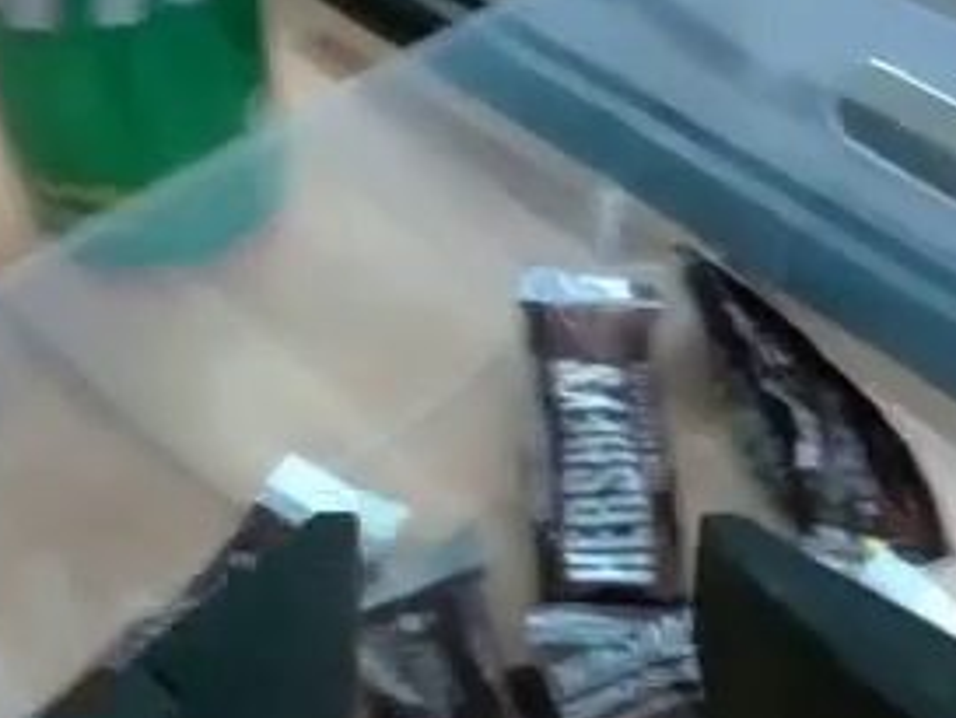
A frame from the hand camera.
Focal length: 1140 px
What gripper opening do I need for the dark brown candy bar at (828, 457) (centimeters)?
Approximately 2.4 centimeters.

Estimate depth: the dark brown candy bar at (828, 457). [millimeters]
Approximately 217 millimeters.

